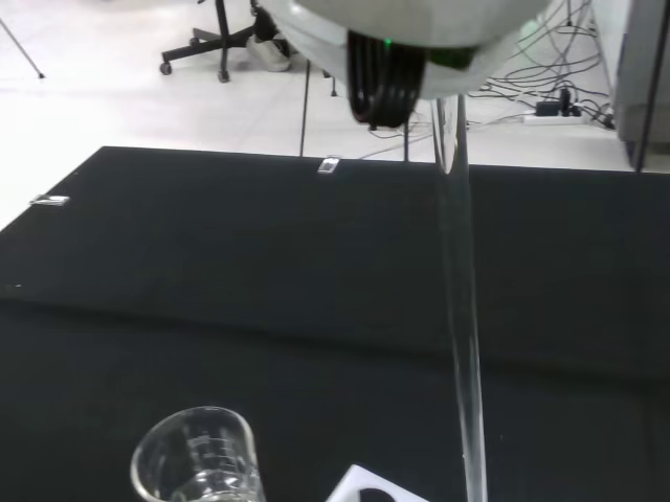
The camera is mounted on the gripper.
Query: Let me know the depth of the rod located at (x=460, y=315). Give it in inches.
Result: Approx. 22.6 in.
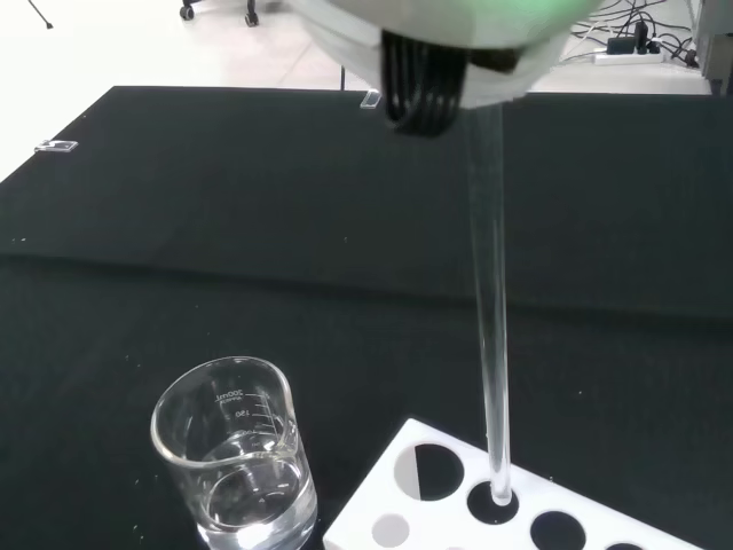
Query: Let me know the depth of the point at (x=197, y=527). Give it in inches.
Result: Approx. 14.6 in.
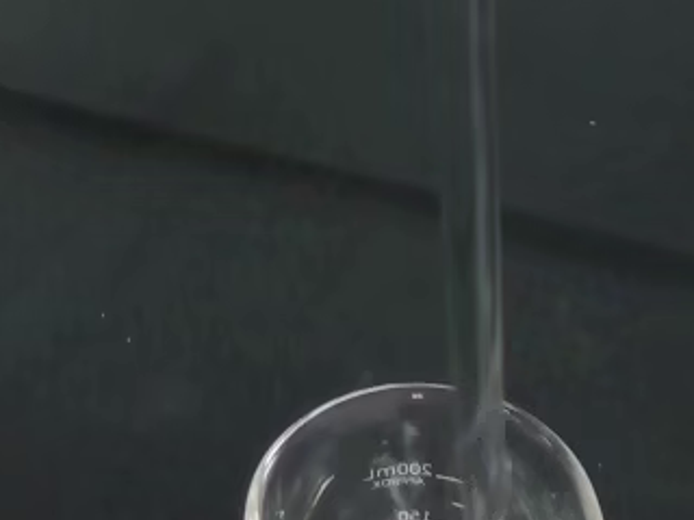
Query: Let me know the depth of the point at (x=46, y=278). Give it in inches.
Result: Approx. 17.7 in.
